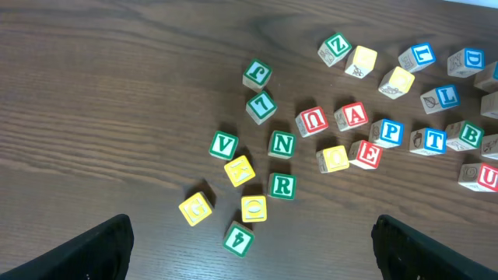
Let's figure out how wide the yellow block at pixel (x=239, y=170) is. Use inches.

approximately 1.2 inches

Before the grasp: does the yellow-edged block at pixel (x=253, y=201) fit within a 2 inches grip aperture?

yes

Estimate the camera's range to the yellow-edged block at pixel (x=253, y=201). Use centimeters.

approximately 31.0 centimeters

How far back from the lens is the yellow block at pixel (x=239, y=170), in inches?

approximately 12.4 inches

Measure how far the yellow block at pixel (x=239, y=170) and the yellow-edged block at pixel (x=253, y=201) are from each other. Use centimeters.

approximately 4.2 centimeters

